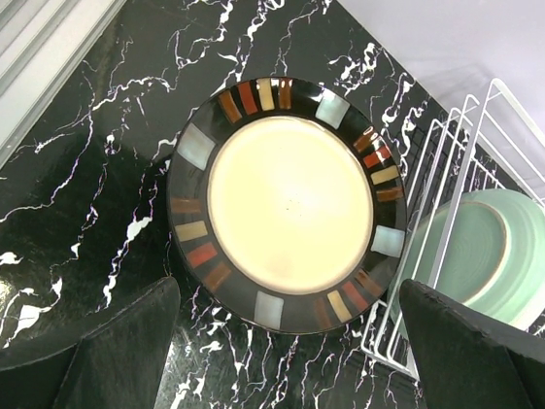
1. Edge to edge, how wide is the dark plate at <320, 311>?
22.0 cm
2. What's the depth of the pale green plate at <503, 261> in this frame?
36.8 cm
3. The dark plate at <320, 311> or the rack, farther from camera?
the rack
